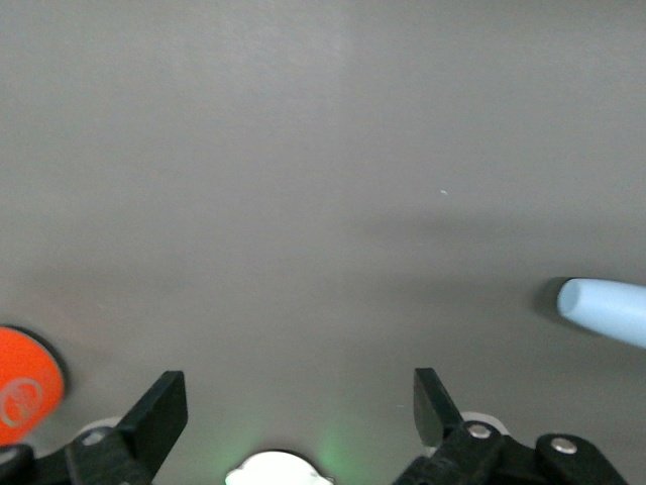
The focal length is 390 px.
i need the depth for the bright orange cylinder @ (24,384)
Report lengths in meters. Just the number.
0.579

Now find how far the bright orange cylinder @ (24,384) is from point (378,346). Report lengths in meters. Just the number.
0.531

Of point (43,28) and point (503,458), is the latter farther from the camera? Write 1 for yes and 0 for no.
0

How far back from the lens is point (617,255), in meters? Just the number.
0.518

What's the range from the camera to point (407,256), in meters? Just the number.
0.543

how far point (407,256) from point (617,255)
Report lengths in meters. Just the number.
0.277

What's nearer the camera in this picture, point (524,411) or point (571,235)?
point (571,235)

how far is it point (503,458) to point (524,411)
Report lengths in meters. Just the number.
0.604

